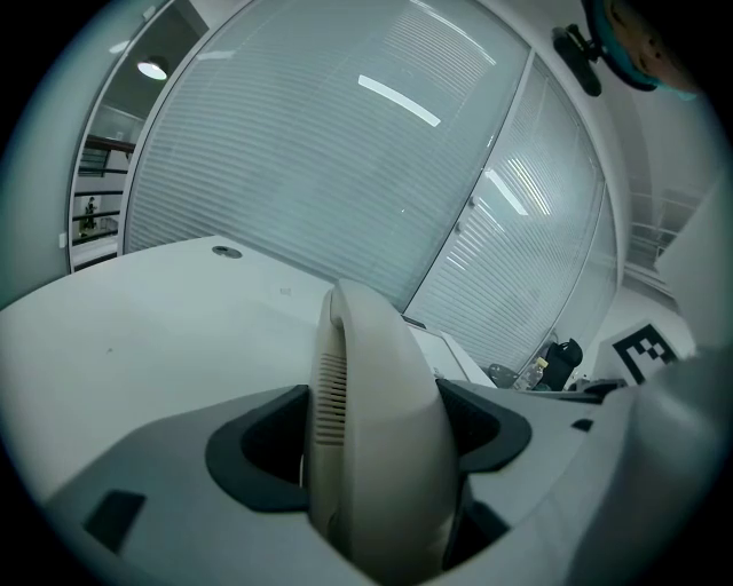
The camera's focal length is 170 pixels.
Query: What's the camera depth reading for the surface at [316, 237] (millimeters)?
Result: 442
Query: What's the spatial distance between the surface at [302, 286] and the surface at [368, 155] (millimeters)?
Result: 375
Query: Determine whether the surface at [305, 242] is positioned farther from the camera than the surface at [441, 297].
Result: no
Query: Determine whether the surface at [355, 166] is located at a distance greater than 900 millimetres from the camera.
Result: no
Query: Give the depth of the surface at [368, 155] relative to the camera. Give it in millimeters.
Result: 379
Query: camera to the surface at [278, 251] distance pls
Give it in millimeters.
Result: 436
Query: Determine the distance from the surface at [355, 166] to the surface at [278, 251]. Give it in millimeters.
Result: 305
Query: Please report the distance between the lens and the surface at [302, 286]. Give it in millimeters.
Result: 363
